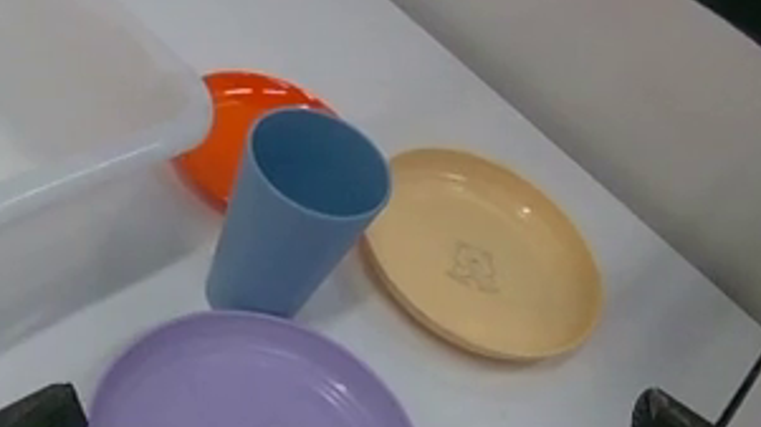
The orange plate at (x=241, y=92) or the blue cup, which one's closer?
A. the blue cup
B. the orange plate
A.
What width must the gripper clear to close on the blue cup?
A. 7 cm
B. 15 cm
A.
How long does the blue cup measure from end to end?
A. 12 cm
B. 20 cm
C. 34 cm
A.
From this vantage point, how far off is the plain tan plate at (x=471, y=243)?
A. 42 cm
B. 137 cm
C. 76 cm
C.
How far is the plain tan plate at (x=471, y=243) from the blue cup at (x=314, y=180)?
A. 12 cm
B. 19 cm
B.
